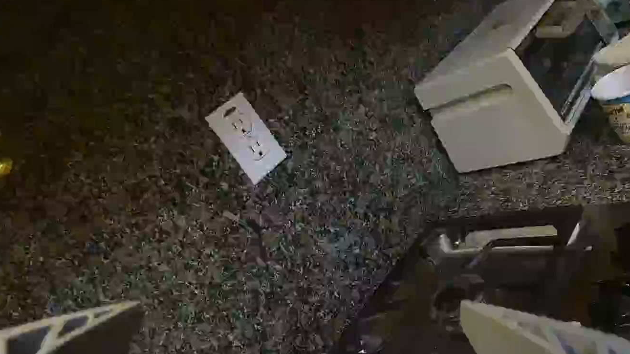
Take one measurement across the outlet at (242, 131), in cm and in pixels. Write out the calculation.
Physical size ~ 11.2 cm
Opposite edges: (222, 104), (271, 170)
Apparent size = sqrt((271 - 222)**2 + (170 - 104)**2) = 82 px
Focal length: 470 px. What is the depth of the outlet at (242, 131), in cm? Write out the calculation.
Depth = focal length * physical size / apparent size = 470 * 11.2 / 82 = 64.2 cm
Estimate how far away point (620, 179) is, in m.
0.555
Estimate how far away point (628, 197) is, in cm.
51.8
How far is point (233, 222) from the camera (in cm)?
61.2
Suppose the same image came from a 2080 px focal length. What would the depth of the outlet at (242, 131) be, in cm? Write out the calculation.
Depth = focal length * physical size / apparent size = 2080 * 11.2 / 82 = 284.1 cm
